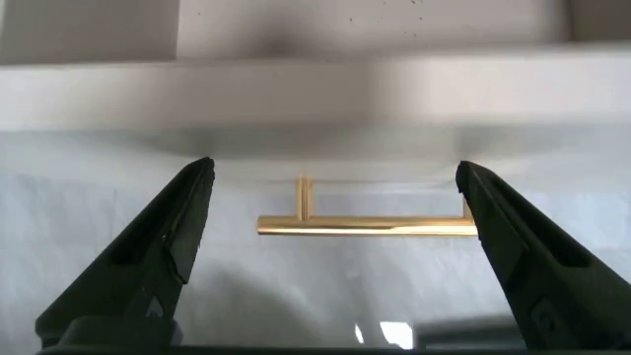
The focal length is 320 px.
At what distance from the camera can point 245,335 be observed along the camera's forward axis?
638 millimetres

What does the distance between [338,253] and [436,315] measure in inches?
8.61

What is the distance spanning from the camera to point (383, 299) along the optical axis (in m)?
0.621

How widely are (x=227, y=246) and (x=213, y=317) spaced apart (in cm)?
14.3

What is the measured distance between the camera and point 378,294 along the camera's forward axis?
0.622 m

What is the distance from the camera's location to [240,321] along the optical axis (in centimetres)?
63.9

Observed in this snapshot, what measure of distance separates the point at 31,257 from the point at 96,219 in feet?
0.542

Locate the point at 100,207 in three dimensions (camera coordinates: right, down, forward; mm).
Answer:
(-455, 73, 697)

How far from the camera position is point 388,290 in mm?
621

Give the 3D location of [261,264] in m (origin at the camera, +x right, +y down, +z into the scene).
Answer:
(-0.098, 0.182, 0.645)

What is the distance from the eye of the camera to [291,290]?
636 millimetres

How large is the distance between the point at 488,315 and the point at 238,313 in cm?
47.1

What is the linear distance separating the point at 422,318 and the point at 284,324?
26.8cm

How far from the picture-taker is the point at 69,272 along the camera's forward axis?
0.684 m

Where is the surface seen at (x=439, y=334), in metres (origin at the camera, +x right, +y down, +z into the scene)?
(0.246, 0.307, 0.608)

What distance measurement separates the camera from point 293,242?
2.097ft

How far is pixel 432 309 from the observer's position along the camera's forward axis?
24.08 inches

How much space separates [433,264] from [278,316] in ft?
1.046
